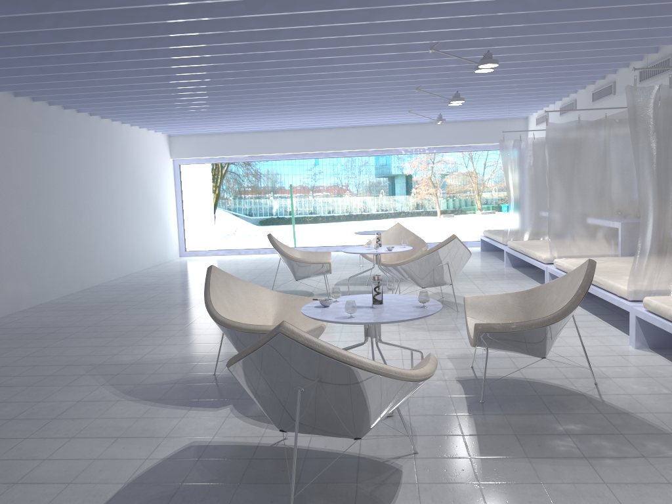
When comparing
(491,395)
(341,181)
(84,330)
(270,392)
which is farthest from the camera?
(341,181)

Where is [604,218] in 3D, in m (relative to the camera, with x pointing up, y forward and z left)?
(0.36, 6.31, -2.91)

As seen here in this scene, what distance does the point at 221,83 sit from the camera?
21.5 feet

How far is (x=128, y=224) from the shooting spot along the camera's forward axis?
31.7 feet

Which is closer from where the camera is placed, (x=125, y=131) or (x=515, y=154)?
(x=515, y=154)

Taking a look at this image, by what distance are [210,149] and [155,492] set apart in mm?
9826

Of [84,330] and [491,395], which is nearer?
[491,395]

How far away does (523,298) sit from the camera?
384 cm

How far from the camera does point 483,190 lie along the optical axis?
1300cm

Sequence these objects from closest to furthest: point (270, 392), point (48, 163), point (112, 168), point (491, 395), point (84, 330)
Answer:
point (270, 392) < point (491, 395) < point (84, 330) < point (48, 163) < point (112, 168)

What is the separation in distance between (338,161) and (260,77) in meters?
6.75

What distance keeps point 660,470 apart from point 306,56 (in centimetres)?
436

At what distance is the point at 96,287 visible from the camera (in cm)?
824

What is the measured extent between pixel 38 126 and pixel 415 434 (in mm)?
6412

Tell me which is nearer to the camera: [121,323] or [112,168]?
[121,323]

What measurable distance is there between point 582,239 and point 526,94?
2.89m

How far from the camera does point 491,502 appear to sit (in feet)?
7.34

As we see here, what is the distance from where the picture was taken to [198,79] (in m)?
6.21

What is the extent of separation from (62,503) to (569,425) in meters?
2.35

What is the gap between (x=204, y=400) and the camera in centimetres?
349

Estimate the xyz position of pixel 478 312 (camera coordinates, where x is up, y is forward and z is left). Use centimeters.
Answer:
(-40, 385, -94)

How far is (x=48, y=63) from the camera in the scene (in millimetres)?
5253

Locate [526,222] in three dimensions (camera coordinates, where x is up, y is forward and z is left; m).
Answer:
(0.43, 8.53, -2.79)
